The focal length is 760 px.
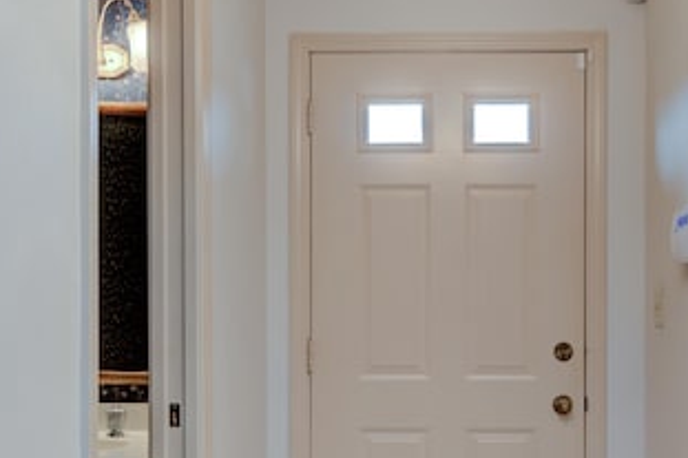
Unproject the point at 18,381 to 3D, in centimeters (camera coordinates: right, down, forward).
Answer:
(-48, 23, 120)

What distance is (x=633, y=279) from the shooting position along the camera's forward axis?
2.59m

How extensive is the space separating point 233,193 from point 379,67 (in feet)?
2.60

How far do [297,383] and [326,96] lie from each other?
3.39 feet

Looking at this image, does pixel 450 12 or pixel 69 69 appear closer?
pixel 69 69

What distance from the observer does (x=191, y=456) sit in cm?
200

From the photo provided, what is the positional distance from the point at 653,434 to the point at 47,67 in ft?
6.74

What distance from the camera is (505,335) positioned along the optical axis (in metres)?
2.64

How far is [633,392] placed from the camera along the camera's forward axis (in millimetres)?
2543

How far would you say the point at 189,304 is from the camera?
2.05m

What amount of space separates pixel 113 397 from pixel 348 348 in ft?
2.59

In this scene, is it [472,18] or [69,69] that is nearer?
[69,69]

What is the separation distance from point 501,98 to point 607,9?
49cm

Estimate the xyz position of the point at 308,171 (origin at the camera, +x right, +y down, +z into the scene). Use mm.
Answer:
(-116, -198, 2795)

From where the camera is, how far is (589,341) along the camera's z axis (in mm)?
2574

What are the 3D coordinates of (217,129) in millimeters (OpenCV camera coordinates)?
(-343, -271, 2249)

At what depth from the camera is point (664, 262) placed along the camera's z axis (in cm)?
231

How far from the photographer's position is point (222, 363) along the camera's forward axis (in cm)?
221

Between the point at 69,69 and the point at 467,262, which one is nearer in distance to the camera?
the point at 69,69

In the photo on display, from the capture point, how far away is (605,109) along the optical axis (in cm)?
266

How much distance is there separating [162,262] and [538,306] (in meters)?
1.30
